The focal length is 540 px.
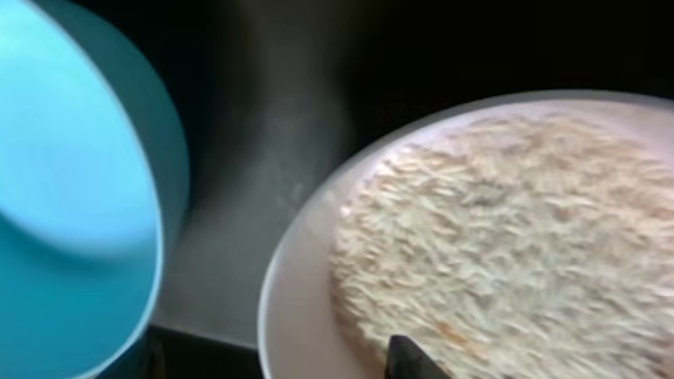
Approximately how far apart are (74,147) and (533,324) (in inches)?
5.79

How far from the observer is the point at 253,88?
152 mm

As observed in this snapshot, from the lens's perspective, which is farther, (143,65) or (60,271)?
(60,271)

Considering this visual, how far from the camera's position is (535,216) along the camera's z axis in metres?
0.146

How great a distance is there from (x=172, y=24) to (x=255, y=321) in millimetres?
99

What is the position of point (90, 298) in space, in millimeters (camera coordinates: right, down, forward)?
(-80, 36, 167)

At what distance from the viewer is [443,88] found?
0.146 metres

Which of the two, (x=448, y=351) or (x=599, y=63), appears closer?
(x=599, y=63)

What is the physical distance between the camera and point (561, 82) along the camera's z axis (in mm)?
142

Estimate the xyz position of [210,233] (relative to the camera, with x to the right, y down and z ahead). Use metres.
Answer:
(-0.041, 0.014, 0.171)

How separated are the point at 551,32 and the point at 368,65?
0.044 meters

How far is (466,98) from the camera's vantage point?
0.479 feet

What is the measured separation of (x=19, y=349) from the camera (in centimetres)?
15.4

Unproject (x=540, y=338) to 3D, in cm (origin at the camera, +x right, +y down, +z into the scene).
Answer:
(5.6, 4.1, 15.8)

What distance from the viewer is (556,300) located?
15.3 cm

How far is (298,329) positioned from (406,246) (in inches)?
1.48

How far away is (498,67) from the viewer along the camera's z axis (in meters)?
0.142

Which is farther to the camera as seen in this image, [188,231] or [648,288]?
[188,231]

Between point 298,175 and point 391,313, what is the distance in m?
0.049

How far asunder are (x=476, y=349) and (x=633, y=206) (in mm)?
57

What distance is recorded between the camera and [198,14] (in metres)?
0.146
